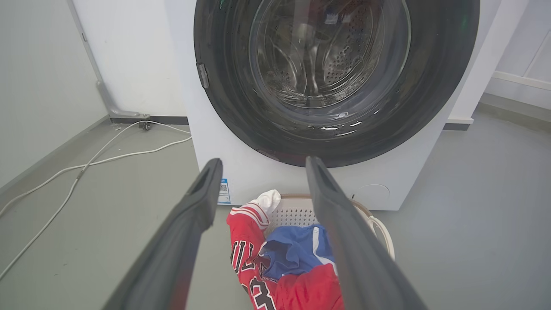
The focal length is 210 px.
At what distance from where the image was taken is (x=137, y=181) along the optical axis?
2.661ft

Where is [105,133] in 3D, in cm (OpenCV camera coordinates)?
(-90.2, -8.4, 110.0)

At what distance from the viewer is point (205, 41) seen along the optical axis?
0.373m

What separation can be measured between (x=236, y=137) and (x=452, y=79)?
459 mm

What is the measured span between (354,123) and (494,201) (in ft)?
2.357

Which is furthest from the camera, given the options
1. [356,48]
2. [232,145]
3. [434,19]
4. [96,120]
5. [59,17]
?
[96,120]

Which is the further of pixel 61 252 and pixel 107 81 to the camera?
pixel 107 81

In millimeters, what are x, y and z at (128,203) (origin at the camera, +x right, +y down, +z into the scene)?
(-506, 190, 717)

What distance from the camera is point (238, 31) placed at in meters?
0.380

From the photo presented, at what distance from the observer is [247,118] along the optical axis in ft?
1.496

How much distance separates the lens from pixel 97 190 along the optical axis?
0.768 m

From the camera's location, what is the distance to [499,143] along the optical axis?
3.346ft

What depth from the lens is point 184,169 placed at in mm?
868

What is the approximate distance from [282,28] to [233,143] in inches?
11.14

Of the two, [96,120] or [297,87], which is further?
[96,120]

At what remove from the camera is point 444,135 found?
42.50 inches

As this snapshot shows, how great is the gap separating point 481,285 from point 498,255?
0.139 m

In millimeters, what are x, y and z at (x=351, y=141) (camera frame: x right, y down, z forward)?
(173, -16, 466)

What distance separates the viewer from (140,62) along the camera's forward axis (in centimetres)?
99.7

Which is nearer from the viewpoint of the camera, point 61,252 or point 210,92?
point 210,92

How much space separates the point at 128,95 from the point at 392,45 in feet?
4.000

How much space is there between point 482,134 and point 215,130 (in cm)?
140.5

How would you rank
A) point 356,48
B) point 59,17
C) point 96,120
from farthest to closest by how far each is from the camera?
point 96,120
point 59,17
point 356,48
